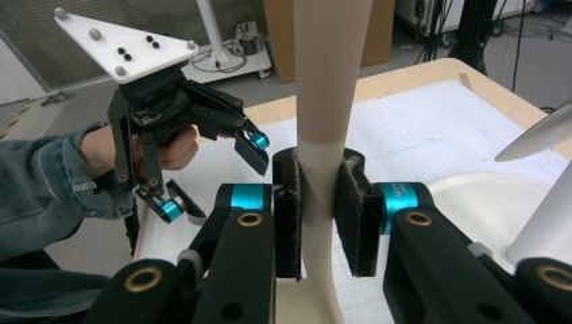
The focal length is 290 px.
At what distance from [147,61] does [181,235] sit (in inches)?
8.34

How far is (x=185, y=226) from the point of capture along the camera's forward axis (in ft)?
1.171

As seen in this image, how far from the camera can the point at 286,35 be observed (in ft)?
5.581

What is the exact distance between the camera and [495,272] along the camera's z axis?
60 mm

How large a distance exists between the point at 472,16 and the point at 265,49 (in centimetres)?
132.0

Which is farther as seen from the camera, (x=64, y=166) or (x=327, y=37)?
(x=64, y=166)

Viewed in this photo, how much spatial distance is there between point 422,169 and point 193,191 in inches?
11.76

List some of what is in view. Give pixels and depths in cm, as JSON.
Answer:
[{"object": "beige handle", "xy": [331, 87], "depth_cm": 7.1}]

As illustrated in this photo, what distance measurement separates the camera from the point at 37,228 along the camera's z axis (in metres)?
0.307

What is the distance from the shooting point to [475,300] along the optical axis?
47mm

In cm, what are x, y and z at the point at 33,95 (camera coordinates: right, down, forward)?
(-207.6, -53.9, 238.4)

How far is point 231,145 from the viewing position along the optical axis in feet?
1.511

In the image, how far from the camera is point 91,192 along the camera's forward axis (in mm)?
308

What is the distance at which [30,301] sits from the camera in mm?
348

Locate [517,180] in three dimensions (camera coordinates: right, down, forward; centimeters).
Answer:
(24.9, 2.1, 31.4)

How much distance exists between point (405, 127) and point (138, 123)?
346 millimetres

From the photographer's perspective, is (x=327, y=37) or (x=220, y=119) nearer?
(x=327, y=37)

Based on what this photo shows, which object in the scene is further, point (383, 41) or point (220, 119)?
point (383, 41)
